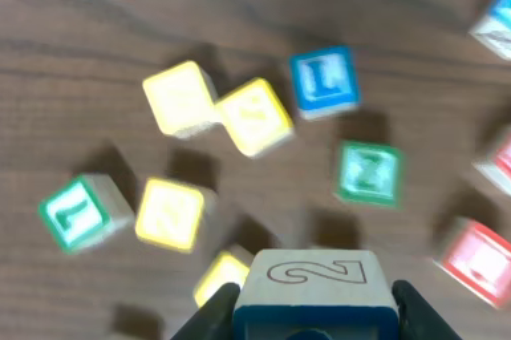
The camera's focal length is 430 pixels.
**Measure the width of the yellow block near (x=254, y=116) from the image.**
3.0 centimeters

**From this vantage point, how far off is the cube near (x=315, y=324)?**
7.6 centimeters

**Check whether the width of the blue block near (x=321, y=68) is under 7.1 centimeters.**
yes

